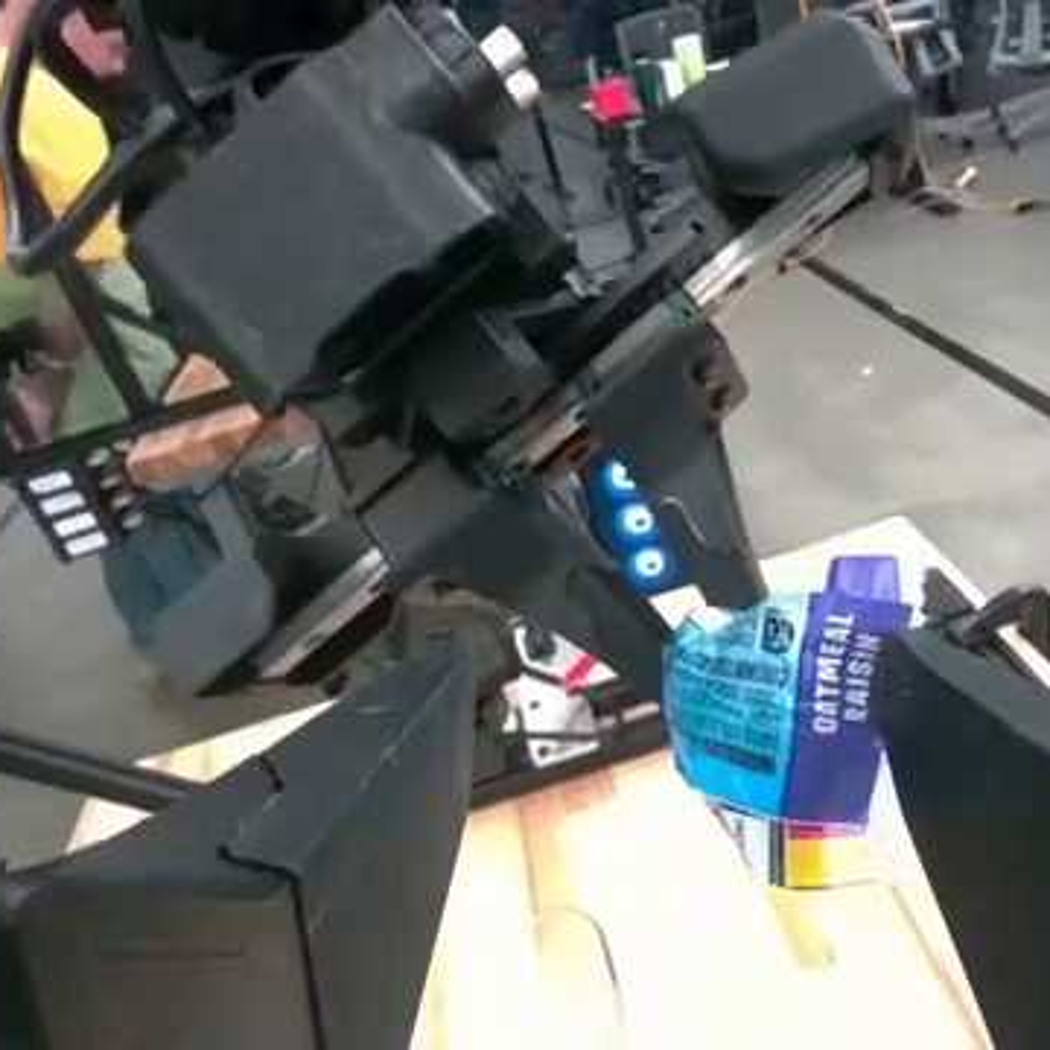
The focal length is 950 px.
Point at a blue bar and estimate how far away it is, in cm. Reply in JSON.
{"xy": [788, 701], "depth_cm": 11.8}
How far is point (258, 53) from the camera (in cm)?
18.3
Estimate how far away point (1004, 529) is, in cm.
224.1
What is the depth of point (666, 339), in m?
0.181
